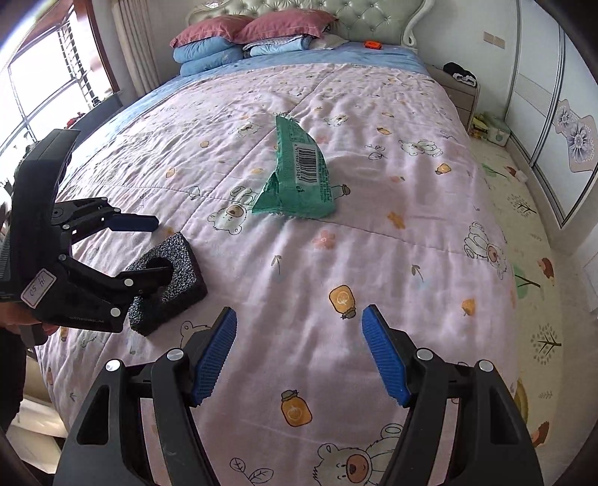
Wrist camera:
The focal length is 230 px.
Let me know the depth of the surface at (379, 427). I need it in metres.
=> ~0.094 m.
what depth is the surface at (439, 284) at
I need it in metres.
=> ~0.141 m.
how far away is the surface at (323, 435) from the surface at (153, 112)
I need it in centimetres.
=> ~93.3 cm.
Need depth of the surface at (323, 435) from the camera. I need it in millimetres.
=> ~96 mm.
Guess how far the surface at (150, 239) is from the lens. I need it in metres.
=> ~0.199 m.
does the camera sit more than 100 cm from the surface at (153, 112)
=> Nope.
